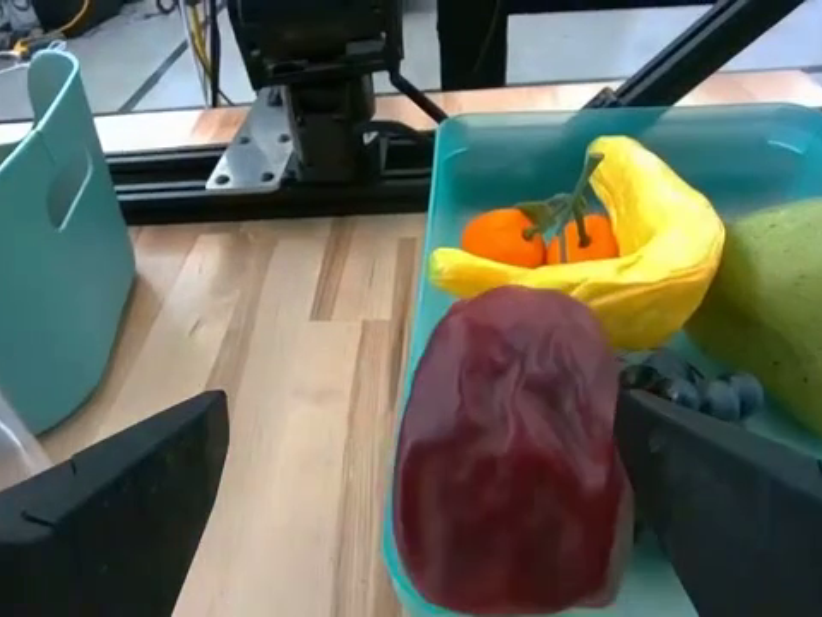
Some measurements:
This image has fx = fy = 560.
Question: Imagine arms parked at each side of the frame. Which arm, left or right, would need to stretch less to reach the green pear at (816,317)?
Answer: Right

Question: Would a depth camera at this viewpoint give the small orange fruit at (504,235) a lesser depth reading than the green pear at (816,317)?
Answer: No

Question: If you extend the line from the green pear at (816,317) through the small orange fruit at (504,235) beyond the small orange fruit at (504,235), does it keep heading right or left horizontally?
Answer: Left

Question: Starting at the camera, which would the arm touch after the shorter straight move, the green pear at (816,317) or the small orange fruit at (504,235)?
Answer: The green pear

